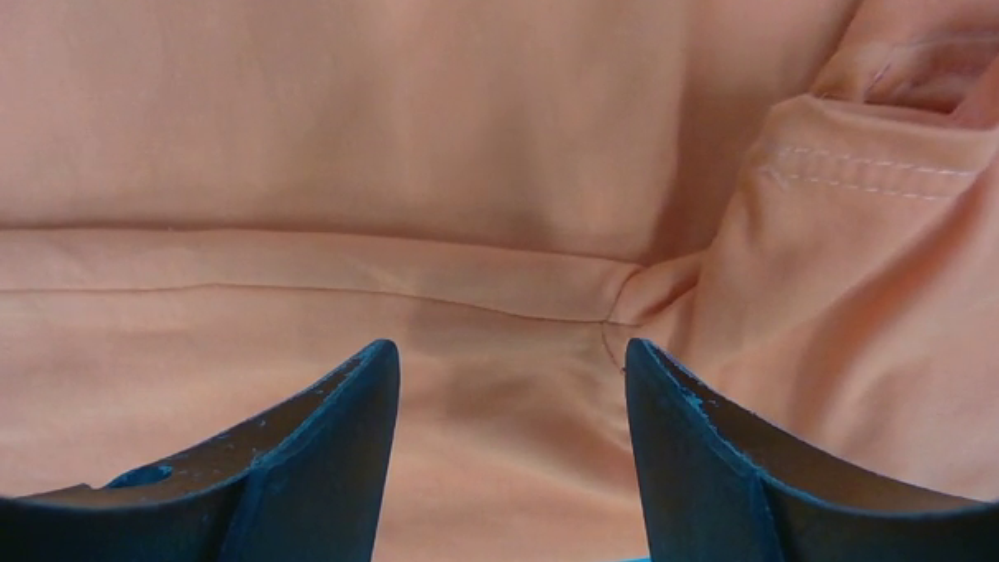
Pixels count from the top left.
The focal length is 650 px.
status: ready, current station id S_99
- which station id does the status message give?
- the station id is S_99.
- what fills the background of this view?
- peach-orange fabric
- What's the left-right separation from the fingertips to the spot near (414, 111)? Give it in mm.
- 23mm left
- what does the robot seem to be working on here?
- handling a piece of clothing or fabric
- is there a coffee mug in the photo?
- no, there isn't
